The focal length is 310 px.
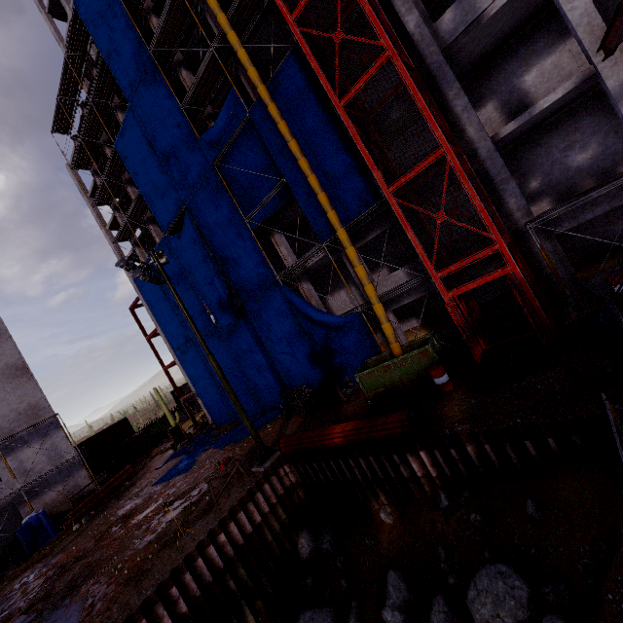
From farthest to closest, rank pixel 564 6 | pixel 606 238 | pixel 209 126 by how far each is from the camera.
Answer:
pixel 209 126 → pixel 606 238 → pixel 564 6

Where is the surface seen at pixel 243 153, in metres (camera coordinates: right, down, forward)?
(-3.92, -9.16, 18.05)

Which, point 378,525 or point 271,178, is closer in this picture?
point 378,525

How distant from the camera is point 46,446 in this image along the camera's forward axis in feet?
87.5

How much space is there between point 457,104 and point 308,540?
62.4 feet

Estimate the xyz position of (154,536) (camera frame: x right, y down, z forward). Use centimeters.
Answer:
(-686, 983, 1359)

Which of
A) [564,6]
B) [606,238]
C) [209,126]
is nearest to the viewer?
[564,6]

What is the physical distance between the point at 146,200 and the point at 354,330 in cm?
1936

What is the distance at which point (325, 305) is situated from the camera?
25.0m

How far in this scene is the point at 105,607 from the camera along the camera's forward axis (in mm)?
10242

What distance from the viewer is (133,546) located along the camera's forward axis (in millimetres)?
13773

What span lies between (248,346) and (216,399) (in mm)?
8220

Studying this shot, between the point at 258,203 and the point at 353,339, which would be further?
the point at 258,203

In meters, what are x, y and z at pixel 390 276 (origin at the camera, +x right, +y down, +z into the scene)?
(4.33, -1.88, 16.98)

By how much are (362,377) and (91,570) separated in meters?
14.8

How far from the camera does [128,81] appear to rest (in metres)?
21.0

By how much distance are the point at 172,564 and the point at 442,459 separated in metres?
9.79

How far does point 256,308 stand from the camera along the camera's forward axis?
68.8 feet

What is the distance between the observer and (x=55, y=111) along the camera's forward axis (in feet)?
90.9

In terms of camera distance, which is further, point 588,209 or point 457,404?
point 588,209

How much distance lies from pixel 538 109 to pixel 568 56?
182 inches

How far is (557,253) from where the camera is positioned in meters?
12.7

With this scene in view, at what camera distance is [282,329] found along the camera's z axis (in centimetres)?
2022
